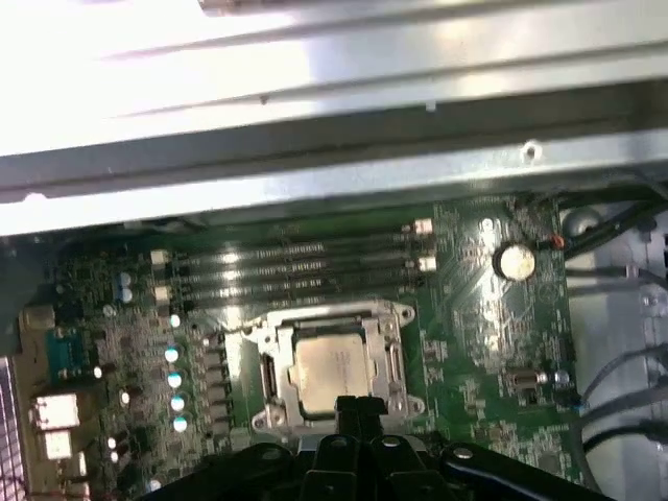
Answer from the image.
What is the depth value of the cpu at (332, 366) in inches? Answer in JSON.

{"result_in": 9.5}

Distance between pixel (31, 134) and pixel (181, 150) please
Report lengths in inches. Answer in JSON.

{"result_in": 9.3}

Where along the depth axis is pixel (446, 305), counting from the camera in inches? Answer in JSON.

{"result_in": 9.7}

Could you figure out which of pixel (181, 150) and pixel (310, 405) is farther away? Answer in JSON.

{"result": "pixel (310, 405)"}

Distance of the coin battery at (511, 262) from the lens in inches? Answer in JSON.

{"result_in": 9.5}

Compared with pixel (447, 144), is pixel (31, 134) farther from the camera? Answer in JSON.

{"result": true}

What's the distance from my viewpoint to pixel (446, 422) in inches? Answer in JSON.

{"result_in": 9.8}

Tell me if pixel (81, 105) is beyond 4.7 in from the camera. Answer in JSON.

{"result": true}

